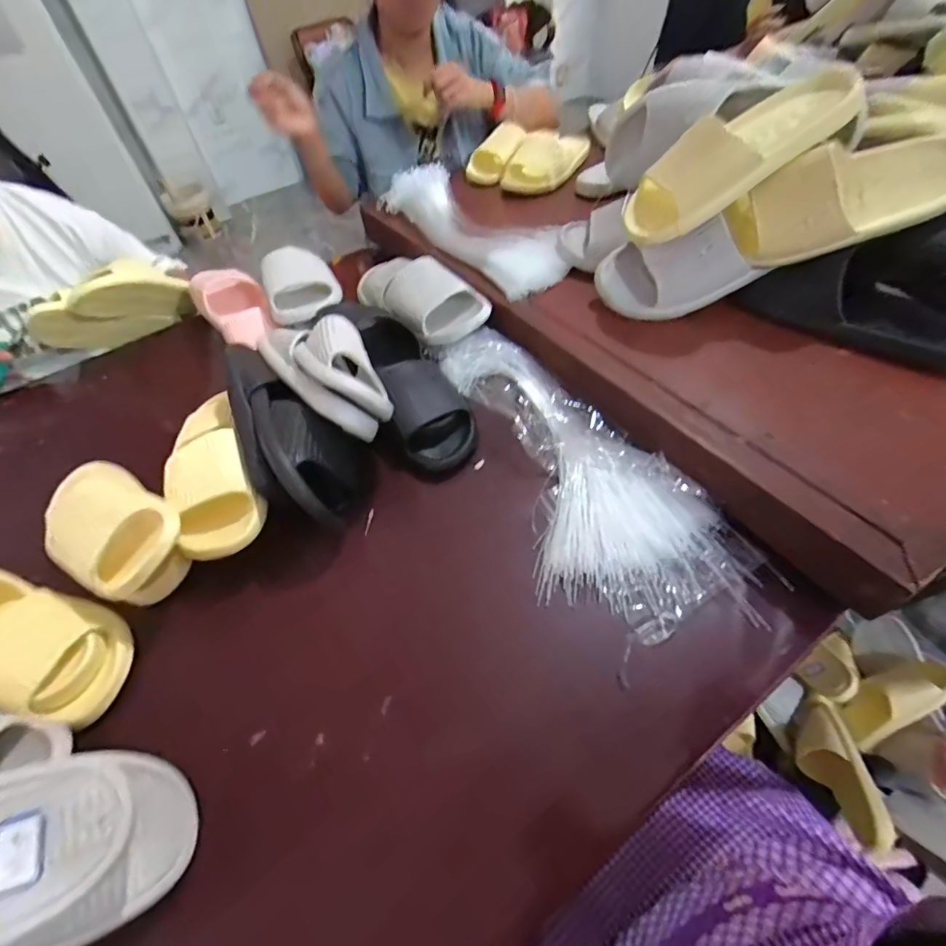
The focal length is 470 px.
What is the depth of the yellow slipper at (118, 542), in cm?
50.7
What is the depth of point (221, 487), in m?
0.51
